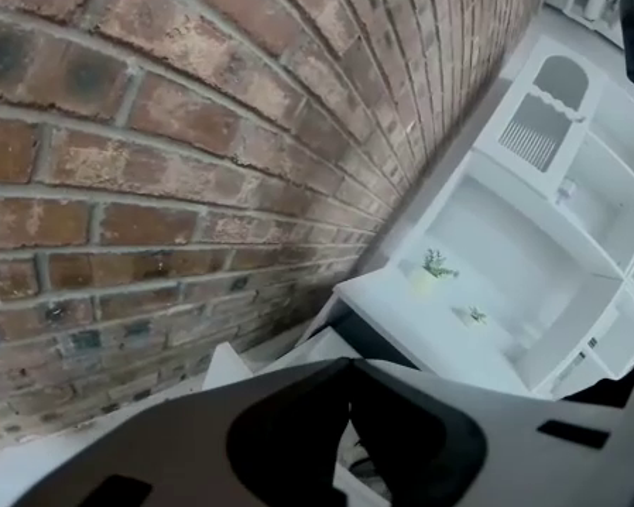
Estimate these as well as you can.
Estimate the distance that separates the spot at (242, 225) and the tiny plants at pixel (435, 266). Answer in a sentence.
The 3D distance between the spot at (242, 225) and the tiny plants at pixel (435, 266) comes to 692 mm.
Which one is more distant from the lens: the tiny plants at pixel (435, 266) or the spot at (242, 225)? Answer in a sentence.
Seen from the camera, of the tiny plants at pixel (435, 266) and the spot at (242, 225) the further one is the tiny plants at pixel (435, 266).
What's the distance to the spot at (349, 137) from the camera position? Answer in a sentence.
The estimated depth of the spot at (349, 137) from the camera is 347 mm.
Range to the spot at (171, 331)? Answer in a sentence.
Along the camera's viewing axis, the spot at (171, 331) is 329 mm out.
Less than 48 mm from the camera: is that where the spot at (308, 370) is? Reply YES or NO.
NO
